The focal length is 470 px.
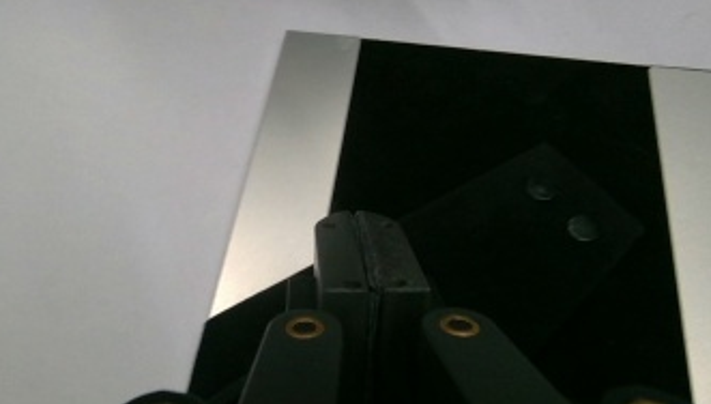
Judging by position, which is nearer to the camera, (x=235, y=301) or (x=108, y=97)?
(x=235, y=301)

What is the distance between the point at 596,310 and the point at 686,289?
0.155 feet

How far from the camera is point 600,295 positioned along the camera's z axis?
0.397 ft

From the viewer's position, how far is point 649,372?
11.3cm

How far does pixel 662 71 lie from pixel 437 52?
0.267 ft

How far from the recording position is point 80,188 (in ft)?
0.50

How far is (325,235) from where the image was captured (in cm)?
9.4

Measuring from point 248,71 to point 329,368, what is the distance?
141 mm

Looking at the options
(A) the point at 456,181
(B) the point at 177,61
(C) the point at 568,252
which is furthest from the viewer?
(B) the point at 177,61

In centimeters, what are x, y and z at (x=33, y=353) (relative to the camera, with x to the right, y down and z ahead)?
(-9.7, 4.5, 13.0)

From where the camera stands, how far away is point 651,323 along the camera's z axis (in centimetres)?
12.2

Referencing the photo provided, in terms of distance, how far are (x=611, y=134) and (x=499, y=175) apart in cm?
4.6

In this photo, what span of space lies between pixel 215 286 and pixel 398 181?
0.223ft

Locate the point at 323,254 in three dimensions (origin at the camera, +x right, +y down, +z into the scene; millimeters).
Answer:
(-6, 10, 86)

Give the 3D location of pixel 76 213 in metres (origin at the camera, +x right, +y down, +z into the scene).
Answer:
(-0.094, 0.004, 0.149)

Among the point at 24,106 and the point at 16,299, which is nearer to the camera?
the point at 16,299

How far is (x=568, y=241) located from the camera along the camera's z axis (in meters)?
0.13

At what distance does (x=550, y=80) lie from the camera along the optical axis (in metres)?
0.17

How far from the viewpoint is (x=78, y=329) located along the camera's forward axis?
0.438 feet

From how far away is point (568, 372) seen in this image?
10.7 centimetres

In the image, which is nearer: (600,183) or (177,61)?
(600,183)

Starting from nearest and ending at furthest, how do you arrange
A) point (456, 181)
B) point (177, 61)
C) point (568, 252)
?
point (568, 252) < point (456, 181) < point (177, 61)

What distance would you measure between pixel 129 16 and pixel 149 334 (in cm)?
13.2
